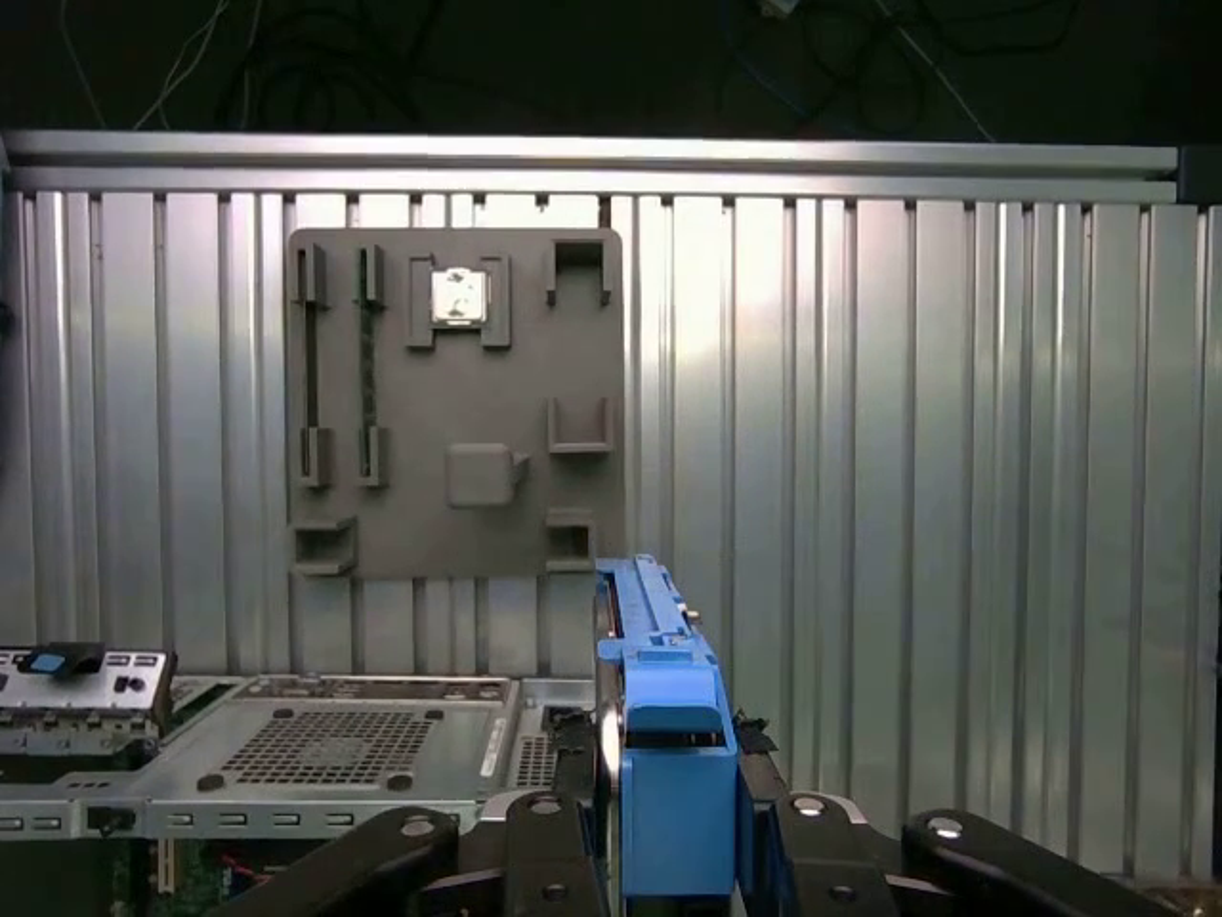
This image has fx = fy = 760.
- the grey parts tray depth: 46.6cm.
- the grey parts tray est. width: 20.4cm.
